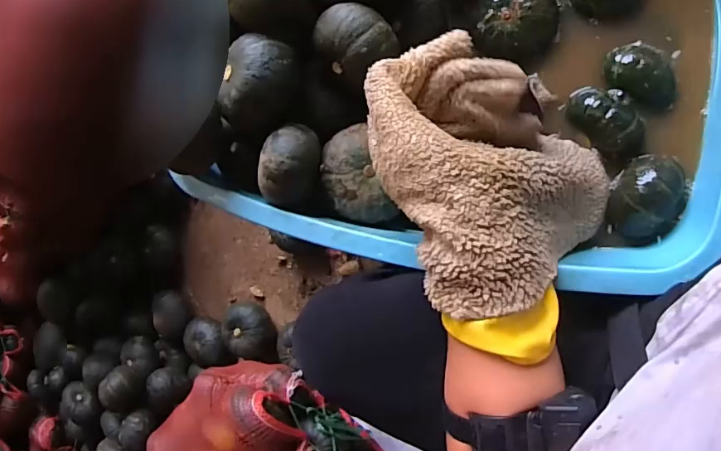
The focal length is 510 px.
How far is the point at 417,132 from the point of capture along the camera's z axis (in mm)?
341

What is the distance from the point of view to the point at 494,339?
0.322 meters

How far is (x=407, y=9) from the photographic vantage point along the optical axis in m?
0.485

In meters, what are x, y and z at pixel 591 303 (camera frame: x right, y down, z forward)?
(0.193, 0.072, 0.404)

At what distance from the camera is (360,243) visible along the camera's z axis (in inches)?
18.29

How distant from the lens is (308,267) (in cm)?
85.9

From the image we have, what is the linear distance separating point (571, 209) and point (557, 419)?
0.210 meters

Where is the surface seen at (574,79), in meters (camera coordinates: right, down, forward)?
(0.208, -0.143, 0.456)

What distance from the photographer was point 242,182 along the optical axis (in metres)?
0.566

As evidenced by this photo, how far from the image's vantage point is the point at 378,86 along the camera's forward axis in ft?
1.197

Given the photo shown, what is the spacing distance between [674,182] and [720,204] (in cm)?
6.9

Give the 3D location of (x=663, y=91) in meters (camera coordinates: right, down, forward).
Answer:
(0.288, -0.125, 0.414)

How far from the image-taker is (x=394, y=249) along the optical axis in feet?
1.484

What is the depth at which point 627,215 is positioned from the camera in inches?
16.56
